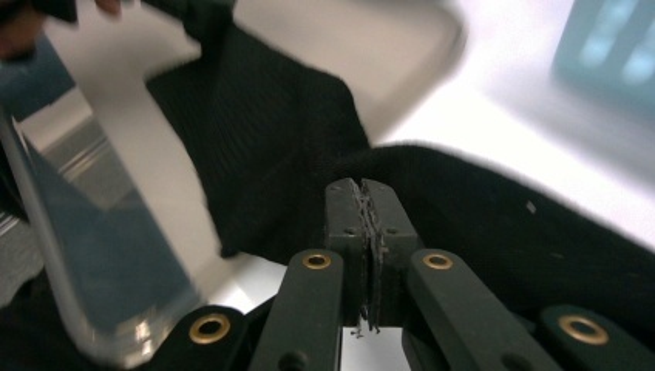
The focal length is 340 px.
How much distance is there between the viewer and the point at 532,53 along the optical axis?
0.15 m

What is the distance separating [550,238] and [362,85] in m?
0.11

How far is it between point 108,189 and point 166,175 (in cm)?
3.4

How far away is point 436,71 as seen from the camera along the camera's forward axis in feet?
0.53

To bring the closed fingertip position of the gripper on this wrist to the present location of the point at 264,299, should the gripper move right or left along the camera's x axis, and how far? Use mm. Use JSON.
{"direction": "left", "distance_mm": 32}

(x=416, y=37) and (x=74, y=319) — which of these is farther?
(x=416, y=37)

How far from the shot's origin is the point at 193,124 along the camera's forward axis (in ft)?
0.58

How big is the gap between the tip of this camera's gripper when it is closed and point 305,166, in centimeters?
3.7

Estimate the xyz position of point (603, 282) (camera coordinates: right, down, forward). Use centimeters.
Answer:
(7.7, 2.7, 9.2)

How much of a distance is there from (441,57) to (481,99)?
3.1 cm

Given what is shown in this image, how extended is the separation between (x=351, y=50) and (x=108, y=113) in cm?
15.5

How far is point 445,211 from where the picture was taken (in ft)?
0.37

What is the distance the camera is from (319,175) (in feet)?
0.44

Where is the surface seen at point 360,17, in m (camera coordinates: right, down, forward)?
(0.020, -0.098, 0.195)

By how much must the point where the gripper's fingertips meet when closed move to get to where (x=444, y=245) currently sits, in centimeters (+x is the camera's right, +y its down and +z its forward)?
(2.9, 1.2, -0.6)

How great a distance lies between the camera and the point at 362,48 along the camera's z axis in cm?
18.2

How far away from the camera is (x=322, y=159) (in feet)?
0.45

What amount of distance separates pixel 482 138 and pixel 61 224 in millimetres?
209

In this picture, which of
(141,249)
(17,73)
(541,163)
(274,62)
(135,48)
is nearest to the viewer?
(541,163)

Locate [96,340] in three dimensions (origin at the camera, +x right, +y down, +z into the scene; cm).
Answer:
(-9.3, 6.3, 13.5)

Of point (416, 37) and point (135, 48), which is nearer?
point (416, 37)

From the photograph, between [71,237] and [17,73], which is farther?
[17,73]

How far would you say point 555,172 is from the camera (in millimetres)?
127

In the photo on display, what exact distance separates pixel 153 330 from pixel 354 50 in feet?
0.54

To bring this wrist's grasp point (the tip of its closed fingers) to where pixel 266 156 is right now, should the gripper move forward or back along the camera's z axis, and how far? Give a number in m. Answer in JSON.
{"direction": "forward", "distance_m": 0.039}

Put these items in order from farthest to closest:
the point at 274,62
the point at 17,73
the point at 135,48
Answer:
the point at 17,73 → the point at 135,48 → the point at 274,62

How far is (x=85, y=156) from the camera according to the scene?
194 millimetres
